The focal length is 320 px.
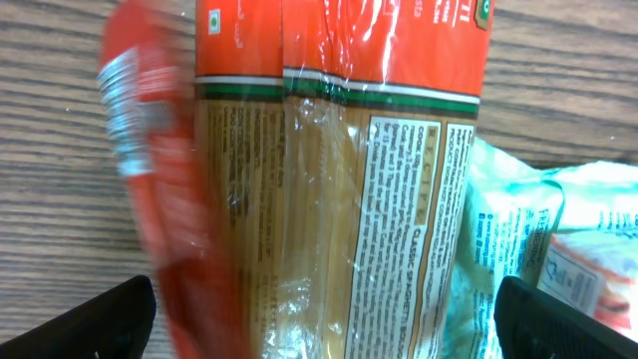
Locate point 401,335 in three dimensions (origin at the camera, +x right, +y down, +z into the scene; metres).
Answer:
(0.023, 0.044, 0.092)

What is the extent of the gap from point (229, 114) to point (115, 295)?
0.053 metres

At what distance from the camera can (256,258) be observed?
0.084 meters

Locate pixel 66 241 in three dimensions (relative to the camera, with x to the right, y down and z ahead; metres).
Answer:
(-0.089, 0.022, 0.113)

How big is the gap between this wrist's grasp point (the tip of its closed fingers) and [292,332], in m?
0.012

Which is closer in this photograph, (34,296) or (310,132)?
(310,132)

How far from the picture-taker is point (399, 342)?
0.303 ft

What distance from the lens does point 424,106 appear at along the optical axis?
0.079 metres

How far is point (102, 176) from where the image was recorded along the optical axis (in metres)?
0.110

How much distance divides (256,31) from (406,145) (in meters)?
0.045

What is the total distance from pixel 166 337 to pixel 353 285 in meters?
0.082

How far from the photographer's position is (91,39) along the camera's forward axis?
102mm

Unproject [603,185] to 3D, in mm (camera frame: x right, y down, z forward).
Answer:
(98, 2, 110)

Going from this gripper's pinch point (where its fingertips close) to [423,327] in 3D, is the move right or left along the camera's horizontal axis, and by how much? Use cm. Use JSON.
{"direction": "right", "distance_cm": 3.1}

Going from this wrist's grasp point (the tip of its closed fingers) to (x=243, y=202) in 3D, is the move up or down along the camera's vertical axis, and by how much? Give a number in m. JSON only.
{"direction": "up", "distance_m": 0.028}

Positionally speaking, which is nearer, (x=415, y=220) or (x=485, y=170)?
(x=415, y=220)

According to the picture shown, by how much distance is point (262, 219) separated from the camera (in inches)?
3.25

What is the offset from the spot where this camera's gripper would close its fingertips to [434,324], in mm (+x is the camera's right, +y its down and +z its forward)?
(35, 9, 0)

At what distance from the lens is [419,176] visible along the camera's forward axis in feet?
0.270

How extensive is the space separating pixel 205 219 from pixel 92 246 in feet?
0.192

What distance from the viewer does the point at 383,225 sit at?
83 millimetres

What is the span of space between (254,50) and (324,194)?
0.125ft

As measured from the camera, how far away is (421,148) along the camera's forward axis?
0.081m

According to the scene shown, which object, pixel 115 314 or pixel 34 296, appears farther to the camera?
pixel 34 296

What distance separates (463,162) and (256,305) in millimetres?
68
